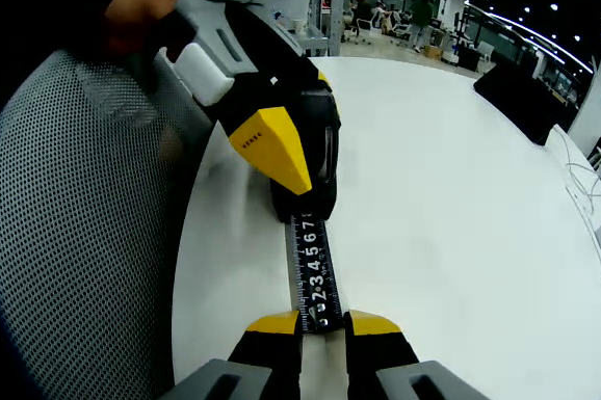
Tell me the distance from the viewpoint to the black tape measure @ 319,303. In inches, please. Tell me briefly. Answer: In camera coordinates, the black tape measure @ 319,303 has a depth of 4.7 in.
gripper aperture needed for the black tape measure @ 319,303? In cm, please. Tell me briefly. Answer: The black tape measure @ 319,303 has a width of 2.4 cm.
